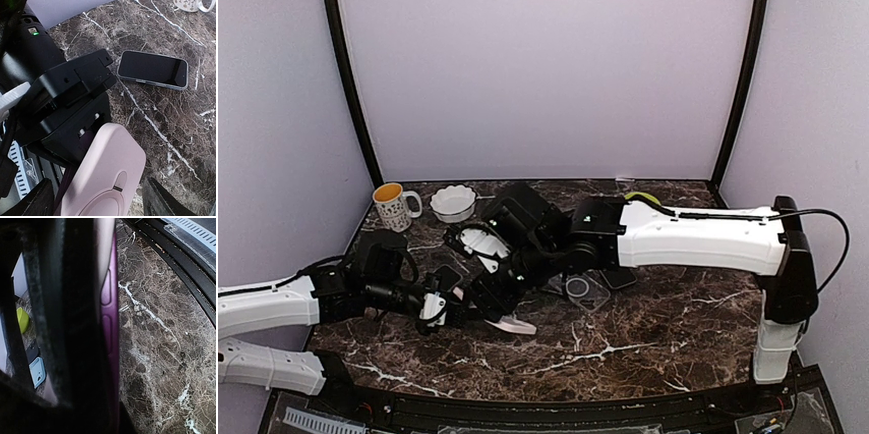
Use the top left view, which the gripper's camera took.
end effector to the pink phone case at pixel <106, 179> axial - 0.008 metres
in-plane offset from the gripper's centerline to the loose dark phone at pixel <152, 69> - 0.112 metres to the right and 0.032 metres up
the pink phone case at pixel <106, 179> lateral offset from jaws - 0.006 metres to the right
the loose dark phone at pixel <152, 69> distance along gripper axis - 0.242 metres
